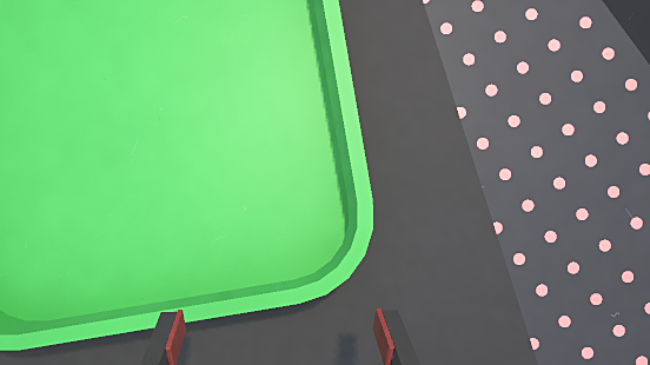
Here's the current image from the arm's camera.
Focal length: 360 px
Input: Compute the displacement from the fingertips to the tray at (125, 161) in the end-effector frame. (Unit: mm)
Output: In the end effector's own frame, reaching the tray takes a move of 81 millimetres left, 37 millimetres up and 75 millimetres forward.
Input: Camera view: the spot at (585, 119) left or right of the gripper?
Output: For alignment with the spot at (585, 119), the direction of travel is right.
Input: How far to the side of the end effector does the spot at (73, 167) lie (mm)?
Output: With respect to the gripper tips, the lateral displacement of the spot at (73, 167) is 109 millimetres left.
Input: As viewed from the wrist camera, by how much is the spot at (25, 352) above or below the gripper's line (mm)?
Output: In the tool frame, the up-or-down offset from the tool line to the spot at (25, 352) is 55 millimetres down.
